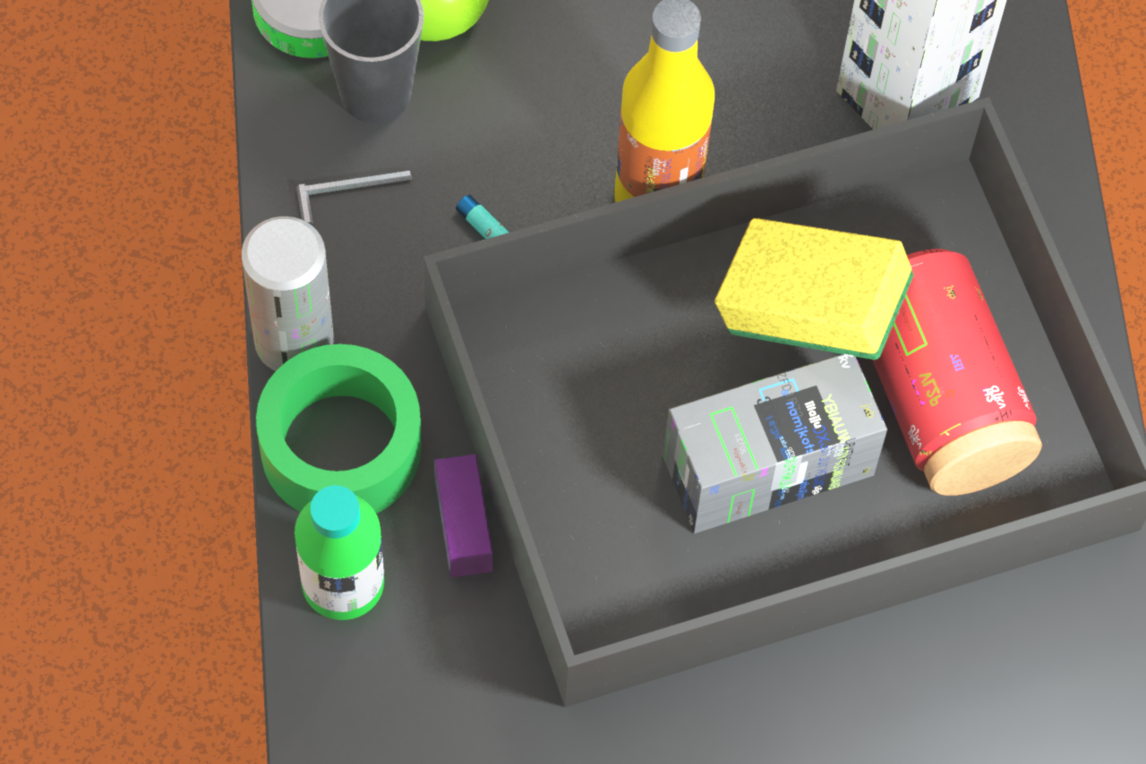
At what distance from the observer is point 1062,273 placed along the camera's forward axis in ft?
6.75

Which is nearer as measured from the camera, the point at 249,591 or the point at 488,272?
the point at 488,272

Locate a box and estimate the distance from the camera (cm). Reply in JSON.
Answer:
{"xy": [773, 442], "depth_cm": 199.5}

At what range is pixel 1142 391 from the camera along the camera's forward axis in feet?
10.08

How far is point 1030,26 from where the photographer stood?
222.5 cm

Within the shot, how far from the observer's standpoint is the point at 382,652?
201.1cm

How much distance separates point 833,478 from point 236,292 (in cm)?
116.9

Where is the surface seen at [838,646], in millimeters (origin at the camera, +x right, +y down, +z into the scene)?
(172, 171, 2021)

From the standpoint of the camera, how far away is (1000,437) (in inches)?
78.59

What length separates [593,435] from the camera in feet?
6.82

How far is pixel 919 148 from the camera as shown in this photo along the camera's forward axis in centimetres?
213.4

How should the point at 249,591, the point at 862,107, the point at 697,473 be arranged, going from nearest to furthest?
the point at 697,473
the point at 862,107
the point at 249,591

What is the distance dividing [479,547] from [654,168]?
0.913 ft

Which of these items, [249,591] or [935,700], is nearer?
[935,700]

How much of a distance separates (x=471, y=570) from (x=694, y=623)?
0.545 ft

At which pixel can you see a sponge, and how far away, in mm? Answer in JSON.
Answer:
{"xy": [815, 288], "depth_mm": 2010}

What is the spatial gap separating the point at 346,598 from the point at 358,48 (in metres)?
0.41

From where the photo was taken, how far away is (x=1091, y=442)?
208.5 centimetres

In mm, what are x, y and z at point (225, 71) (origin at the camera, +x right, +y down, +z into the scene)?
(-356, -318, 3198)
